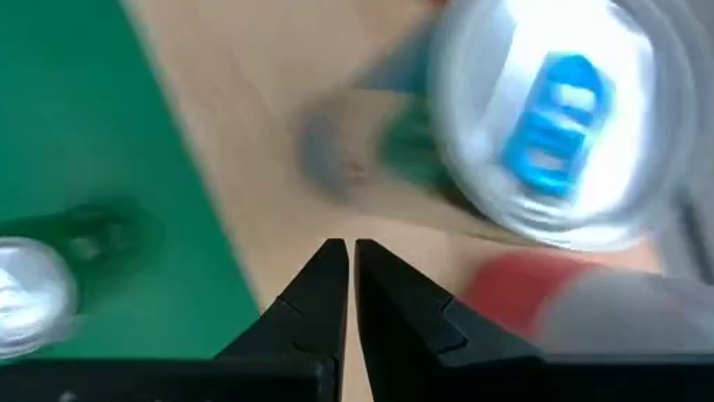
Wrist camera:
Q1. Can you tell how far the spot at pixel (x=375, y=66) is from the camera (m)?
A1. 0.211 metres

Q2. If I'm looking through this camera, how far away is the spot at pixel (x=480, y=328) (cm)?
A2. 6.7 centimetres

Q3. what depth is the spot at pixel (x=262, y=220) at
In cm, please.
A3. 19.8 centimetres

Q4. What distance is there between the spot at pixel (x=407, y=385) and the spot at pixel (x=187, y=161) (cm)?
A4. 17.3 centimetres

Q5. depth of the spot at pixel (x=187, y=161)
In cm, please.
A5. 21.3 centimetres

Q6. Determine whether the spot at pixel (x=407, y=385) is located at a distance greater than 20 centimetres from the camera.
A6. no

